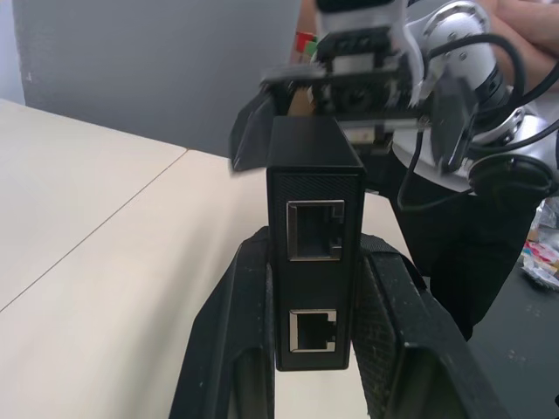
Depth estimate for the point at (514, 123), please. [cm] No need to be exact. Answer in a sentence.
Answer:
Along the camera's viewing axis, the point at (514, 123) is 30 cm out.
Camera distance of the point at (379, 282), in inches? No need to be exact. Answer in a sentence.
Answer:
The point at (379, 282) appears at a camera distance of 3 in.
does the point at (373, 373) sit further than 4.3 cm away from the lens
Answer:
Yes
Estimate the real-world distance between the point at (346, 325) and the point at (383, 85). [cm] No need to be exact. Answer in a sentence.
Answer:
The 3D distance between the point at (346, 325) and the point at (383, 85) comes to 12 cm.
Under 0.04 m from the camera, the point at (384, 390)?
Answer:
No
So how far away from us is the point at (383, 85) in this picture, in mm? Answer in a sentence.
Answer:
The point at (383, 85) has a depth from the camera of 163 mm.
